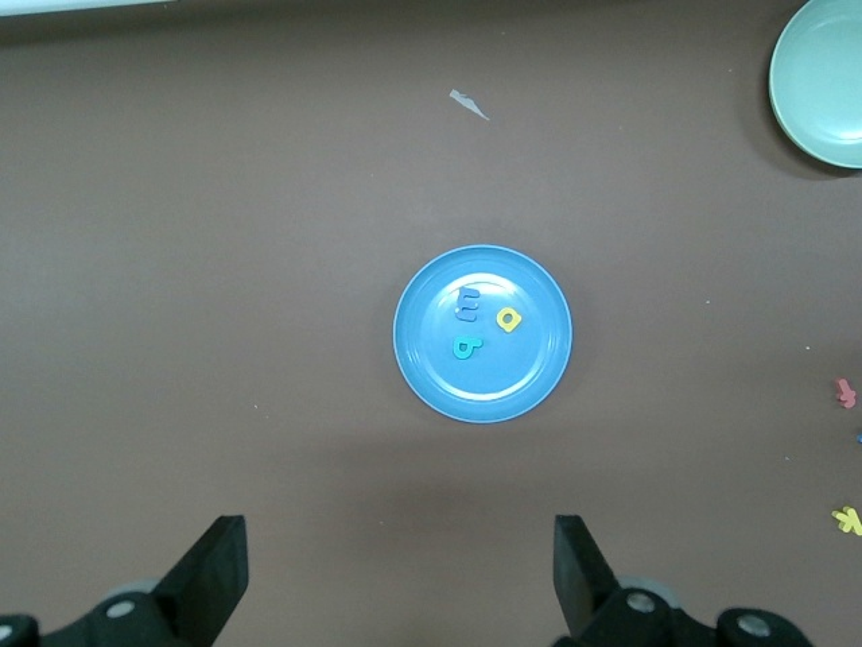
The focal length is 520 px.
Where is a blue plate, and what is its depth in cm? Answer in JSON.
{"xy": [532, 384], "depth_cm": 58.8}
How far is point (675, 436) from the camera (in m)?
0.598
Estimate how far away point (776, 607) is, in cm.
59.9
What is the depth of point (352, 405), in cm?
61.4
